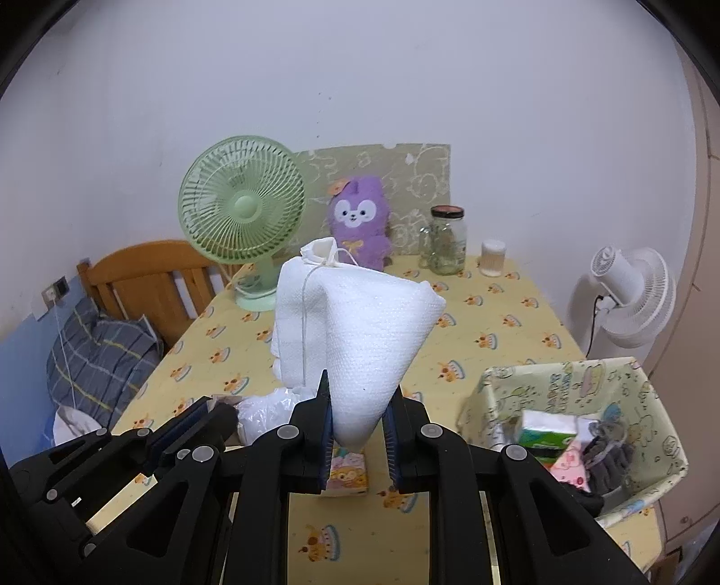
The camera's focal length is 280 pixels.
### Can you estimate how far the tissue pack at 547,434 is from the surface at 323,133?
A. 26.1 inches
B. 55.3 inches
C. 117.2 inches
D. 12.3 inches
A

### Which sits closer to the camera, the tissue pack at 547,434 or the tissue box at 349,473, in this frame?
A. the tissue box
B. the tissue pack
B

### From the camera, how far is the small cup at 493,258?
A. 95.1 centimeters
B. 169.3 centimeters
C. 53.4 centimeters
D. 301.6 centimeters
C

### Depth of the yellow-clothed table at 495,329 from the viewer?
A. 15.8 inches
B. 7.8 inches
A

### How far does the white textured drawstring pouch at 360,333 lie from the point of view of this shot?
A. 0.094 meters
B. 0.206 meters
A

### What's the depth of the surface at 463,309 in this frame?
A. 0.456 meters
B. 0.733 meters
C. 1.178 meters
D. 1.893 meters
A

